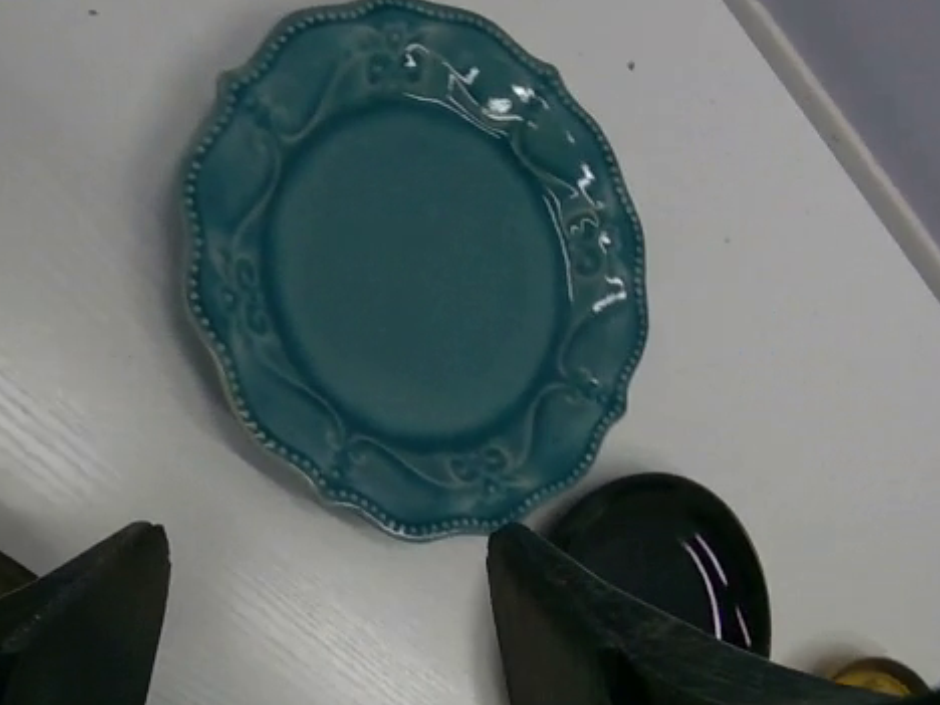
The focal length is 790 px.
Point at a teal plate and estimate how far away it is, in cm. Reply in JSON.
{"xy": [418, 238], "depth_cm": 30.7}
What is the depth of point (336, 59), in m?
0.28
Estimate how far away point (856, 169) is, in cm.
46.2
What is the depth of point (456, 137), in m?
0.31
